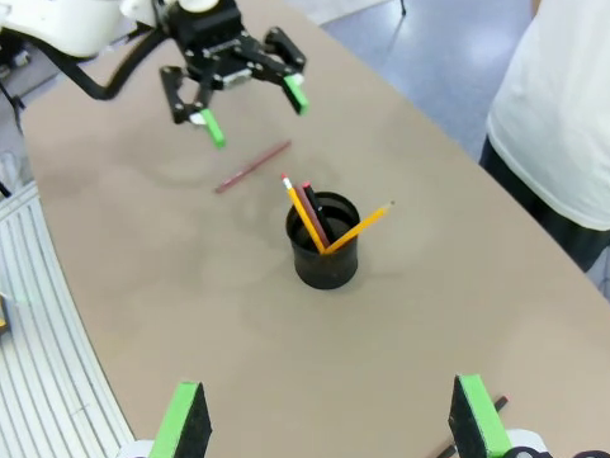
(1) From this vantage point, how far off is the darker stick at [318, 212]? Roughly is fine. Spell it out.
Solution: Twenty-one inches
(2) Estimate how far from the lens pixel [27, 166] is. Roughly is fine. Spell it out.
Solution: Eighty inches
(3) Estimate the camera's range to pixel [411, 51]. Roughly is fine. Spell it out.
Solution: Eighty-eight inches
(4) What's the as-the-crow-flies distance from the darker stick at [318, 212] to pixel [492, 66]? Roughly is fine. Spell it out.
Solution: Eighty-one inches
